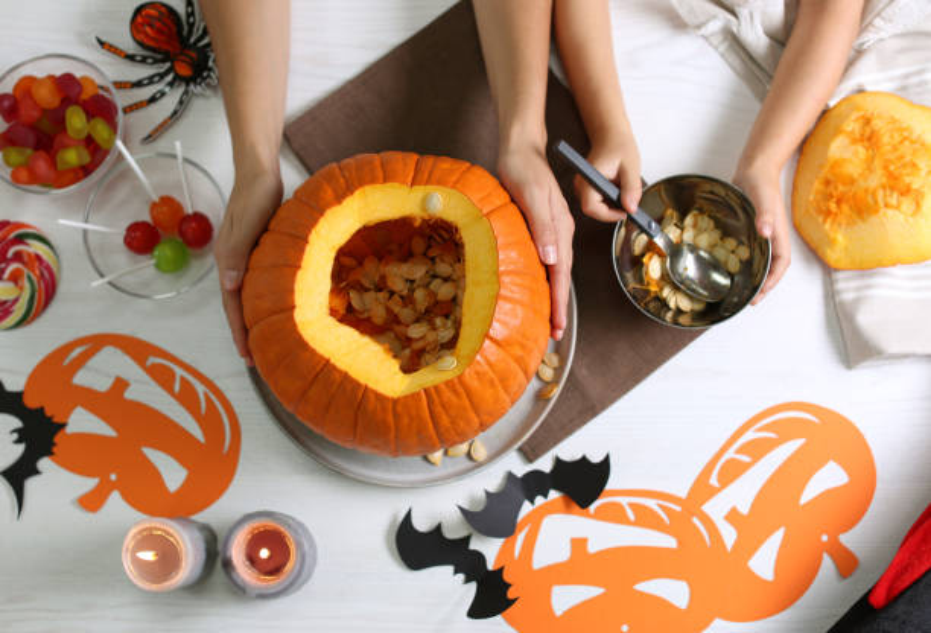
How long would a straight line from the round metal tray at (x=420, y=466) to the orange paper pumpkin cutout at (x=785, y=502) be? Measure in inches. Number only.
13.4
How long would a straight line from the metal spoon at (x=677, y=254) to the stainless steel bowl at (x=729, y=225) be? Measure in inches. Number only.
2.4
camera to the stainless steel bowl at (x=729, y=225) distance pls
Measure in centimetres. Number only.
72.1
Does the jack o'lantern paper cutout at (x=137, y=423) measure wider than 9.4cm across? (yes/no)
Yes
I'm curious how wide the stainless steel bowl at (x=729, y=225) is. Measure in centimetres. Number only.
14.1
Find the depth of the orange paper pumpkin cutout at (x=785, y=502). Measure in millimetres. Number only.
728
